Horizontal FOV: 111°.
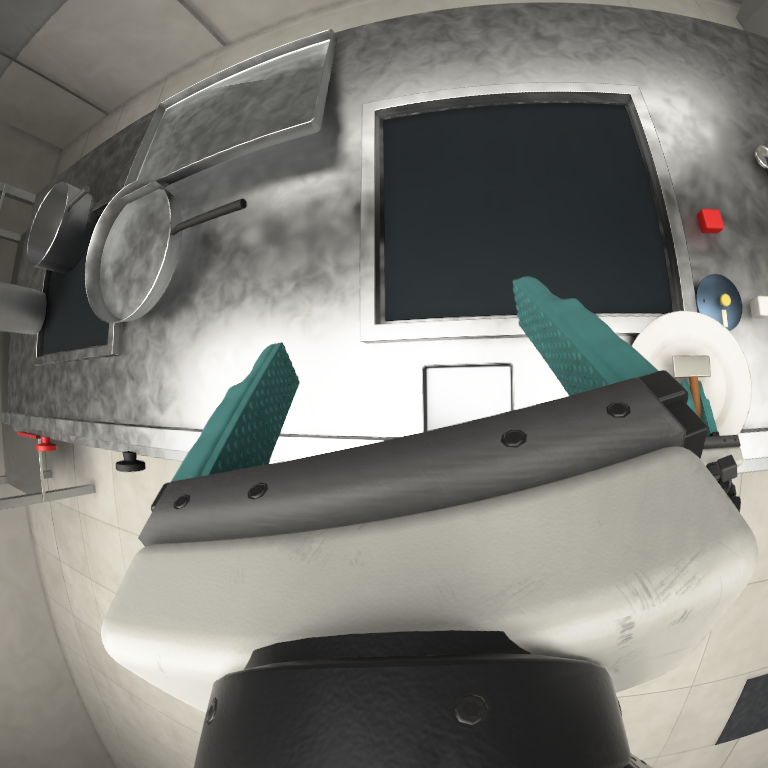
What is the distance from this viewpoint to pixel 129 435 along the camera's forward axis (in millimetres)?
894

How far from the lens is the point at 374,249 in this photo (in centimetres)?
71.4

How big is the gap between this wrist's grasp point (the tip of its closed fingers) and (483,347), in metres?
0.530

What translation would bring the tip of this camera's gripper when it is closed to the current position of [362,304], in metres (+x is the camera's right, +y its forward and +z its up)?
(-0.047, 0.533, 0.121)

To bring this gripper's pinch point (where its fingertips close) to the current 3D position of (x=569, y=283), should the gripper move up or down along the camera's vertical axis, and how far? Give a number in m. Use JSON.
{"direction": "up", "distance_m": 0.153}

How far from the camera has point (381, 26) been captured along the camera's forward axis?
0.771 m

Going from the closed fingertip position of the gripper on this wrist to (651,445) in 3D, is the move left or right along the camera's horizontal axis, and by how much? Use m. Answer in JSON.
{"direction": "right", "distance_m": 0.036}

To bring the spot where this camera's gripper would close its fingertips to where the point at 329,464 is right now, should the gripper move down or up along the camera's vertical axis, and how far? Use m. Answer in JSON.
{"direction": "down", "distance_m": 0.040}

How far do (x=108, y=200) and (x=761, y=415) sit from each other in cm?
182.8

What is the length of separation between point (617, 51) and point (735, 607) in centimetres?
225.4

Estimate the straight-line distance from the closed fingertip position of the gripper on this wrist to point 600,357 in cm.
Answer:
10.2

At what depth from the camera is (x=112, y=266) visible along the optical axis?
3.078 ft

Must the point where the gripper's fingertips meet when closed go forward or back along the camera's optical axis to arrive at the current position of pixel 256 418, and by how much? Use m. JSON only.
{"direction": "back", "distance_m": 0.040}

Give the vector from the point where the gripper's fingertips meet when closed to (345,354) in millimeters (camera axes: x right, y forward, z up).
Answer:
(-82, 577, 33)

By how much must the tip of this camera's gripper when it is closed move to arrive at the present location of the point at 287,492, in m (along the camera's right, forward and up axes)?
(-0.026, -0.111, -0.045)

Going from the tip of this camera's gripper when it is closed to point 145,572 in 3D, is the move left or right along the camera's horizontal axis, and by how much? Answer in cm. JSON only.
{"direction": "left", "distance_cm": 5.3}

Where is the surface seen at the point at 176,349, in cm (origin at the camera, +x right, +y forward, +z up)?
(-51.6, 89.7, 8.6)

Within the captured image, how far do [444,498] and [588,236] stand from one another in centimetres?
72.8

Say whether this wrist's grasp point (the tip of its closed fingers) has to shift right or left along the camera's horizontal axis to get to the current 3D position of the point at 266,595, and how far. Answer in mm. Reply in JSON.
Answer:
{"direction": "left", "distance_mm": 25}

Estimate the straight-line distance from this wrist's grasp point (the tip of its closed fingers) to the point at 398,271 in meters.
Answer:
0.574
